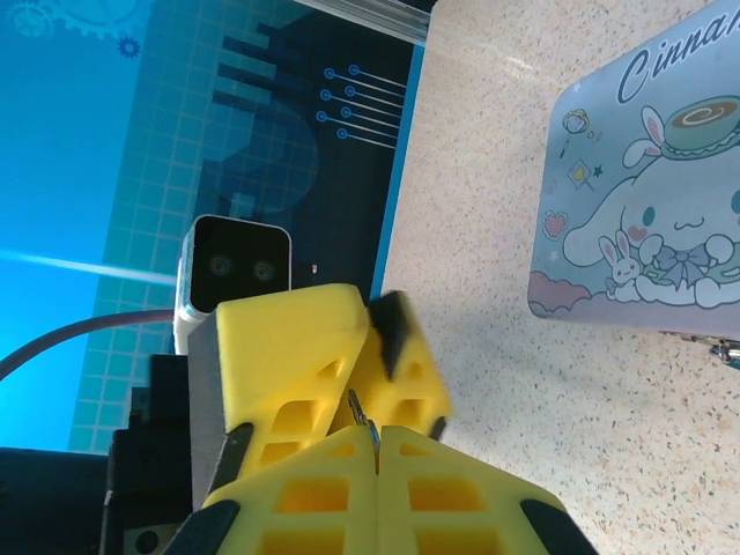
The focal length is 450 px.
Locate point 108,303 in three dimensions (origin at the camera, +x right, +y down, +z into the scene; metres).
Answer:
(-0.383, 0.031, 0.653)

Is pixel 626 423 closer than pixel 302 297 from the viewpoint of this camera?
No

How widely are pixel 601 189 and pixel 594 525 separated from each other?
0.653 feet

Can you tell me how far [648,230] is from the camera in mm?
185

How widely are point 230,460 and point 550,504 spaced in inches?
2.71

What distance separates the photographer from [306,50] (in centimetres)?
72.8

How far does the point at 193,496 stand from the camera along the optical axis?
114mm

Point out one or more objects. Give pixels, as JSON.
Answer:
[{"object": "key", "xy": [360, 411]}]

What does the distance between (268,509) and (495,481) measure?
3.3 cm

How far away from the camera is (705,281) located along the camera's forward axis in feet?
0.521

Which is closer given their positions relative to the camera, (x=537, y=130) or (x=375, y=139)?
(x=537, y=130)

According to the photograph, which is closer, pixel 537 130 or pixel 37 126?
pixel 537 130

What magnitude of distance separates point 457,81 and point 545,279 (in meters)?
0.417

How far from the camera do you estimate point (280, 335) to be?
104mm

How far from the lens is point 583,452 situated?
28.6cm

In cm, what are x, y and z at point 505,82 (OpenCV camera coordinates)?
(13.7, -20.3, 45.9)

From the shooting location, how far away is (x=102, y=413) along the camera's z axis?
2.151 ft

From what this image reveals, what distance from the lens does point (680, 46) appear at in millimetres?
185
